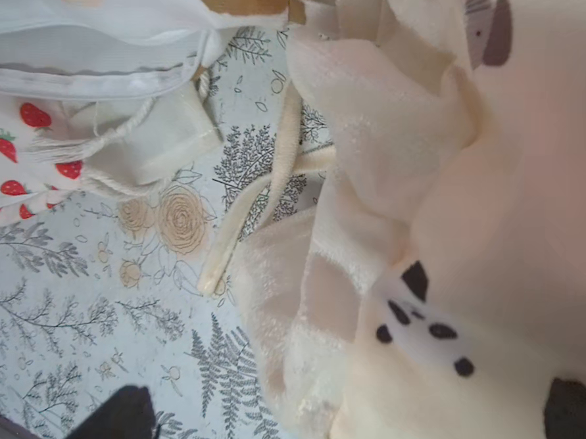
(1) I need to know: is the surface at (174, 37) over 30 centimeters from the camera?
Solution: No
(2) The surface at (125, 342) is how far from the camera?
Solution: 32.1 centimeters
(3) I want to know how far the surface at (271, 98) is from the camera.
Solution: 23.7 centimeters
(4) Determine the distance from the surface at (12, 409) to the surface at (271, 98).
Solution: 33.1 centimeters
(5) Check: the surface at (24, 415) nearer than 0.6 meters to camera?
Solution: Yes
